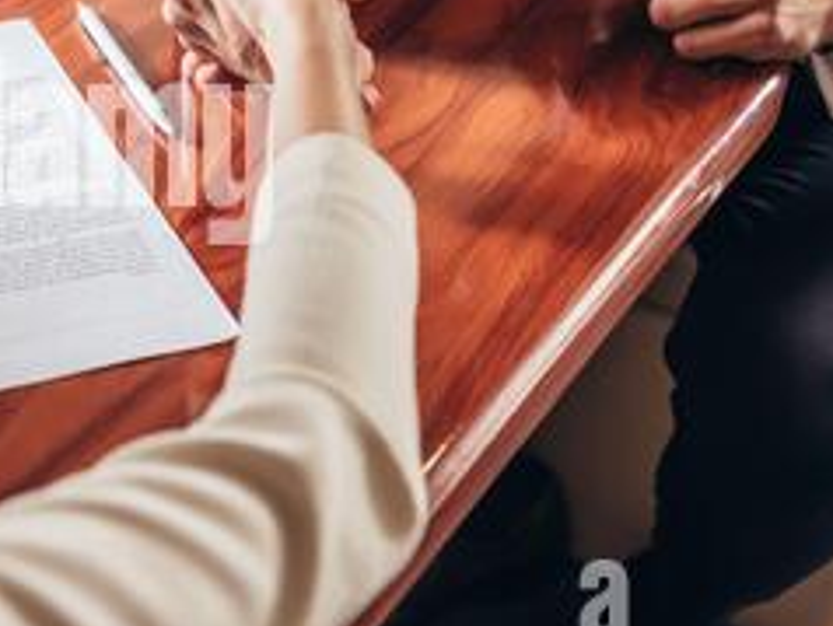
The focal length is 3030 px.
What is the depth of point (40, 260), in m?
1.545
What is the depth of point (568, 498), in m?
2.221
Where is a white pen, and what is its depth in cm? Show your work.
Position in the image: (124, 68)
Endpoints: (78, 5), (173, 134)
Span in pixels = sqrt((173 - 78)**2 + (134 - 5)**2) = 160 px
Physical span ~ 9.0 cm
Depth = focal length * physical span / span in pixels = 3030 * 9.0 / 160 = 170.4 cm
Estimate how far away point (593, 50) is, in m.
1.717
